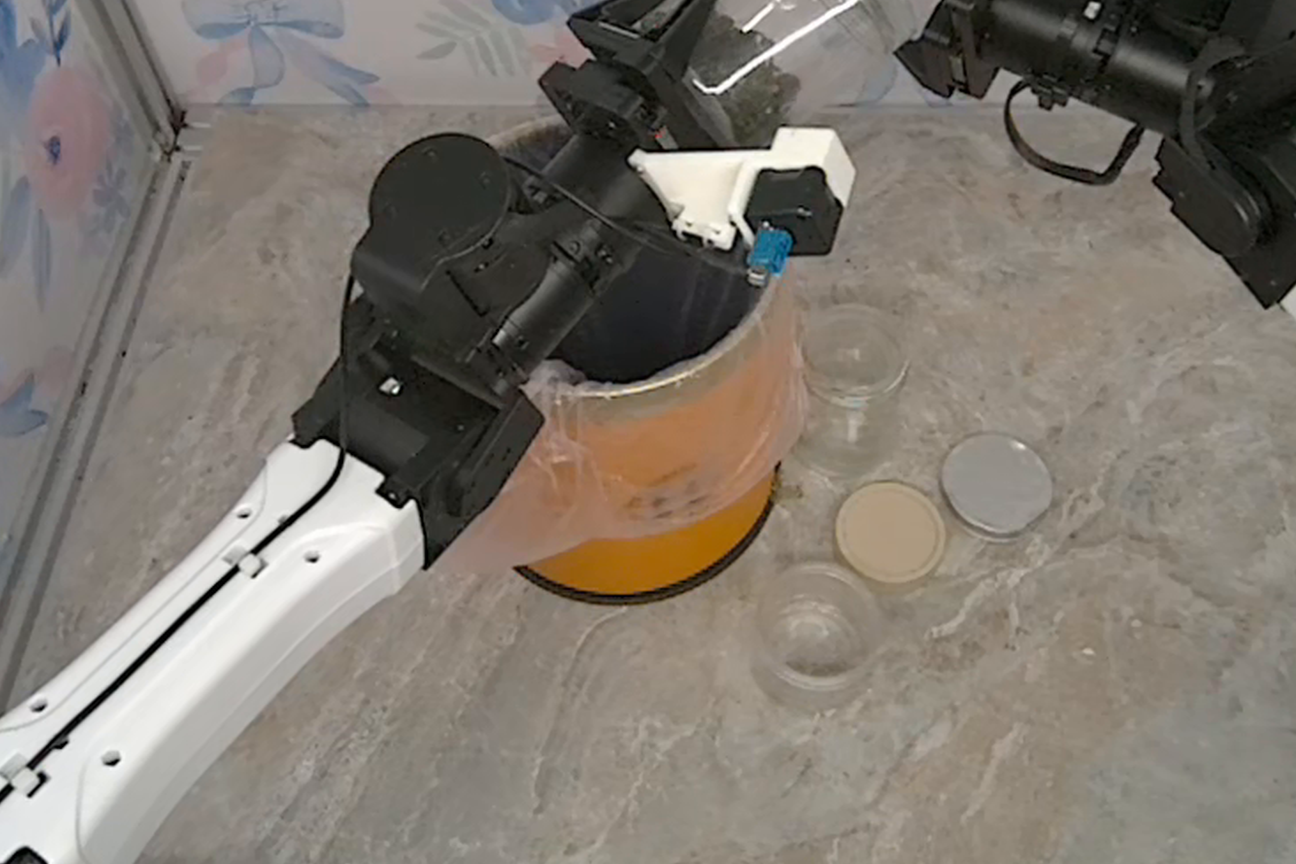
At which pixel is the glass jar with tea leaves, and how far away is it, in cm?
(859, 374), 93.0 cm
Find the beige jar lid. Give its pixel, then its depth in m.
(891, 530), 0.958 m
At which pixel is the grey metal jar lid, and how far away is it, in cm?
(988, 484), 99.2 cm
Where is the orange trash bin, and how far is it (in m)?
(671, 560), 0.940 m
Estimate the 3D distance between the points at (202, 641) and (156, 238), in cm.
78.9
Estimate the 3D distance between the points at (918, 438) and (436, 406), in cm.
55.4
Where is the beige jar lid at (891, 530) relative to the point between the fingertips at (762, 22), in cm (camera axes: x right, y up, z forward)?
10.4, -31.2, 32.2
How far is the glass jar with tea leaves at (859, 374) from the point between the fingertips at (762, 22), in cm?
36.1
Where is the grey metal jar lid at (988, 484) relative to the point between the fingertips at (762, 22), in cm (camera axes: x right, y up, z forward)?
18.2, -28.5, 35.6
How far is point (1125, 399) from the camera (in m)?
1.047
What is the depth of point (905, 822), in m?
0.844
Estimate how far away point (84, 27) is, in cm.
113.7
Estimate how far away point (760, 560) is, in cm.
95.4
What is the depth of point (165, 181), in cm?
122.6
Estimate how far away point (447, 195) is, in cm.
50.6
